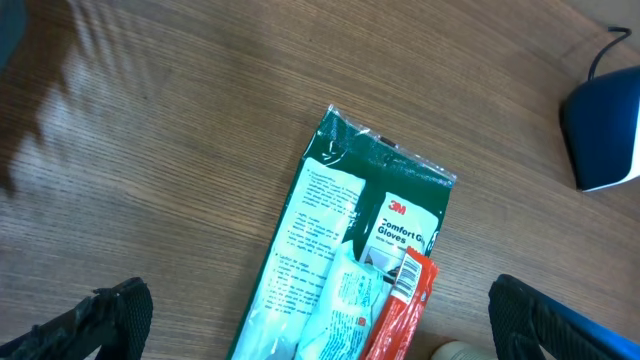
<question>If a tool sits on the left side of the scanner at (605, 130) in the camera's view and pushes it sideways, will the scanner at (605, 130) move away from the gripper?</question>
<answer>yes</answer>
<question>Someone told to hand over the right one of the packet at (344, 261) and the scanner at (605, 130), as seen in this photo, gives the packet at (344, 261). Was that wrong?</question>
<answer>yes</answer>
<question>If a gradient fades the image to black at its top edge, which of the packet at (344, 261) or the scanner at (605, 130) would be dimmed more?</question>
<answer>the scanner</answer>
